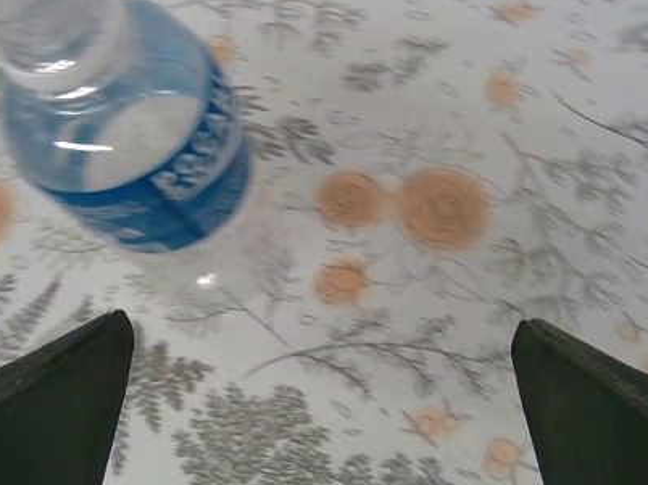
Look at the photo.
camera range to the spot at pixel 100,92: 14.9 cm
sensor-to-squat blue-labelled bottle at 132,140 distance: 15.7 cm
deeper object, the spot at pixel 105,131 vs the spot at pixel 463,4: the spot at pixel 463,4
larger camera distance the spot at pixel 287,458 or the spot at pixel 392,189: the spot at pixel 392,189
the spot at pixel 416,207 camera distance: 27.8 cm
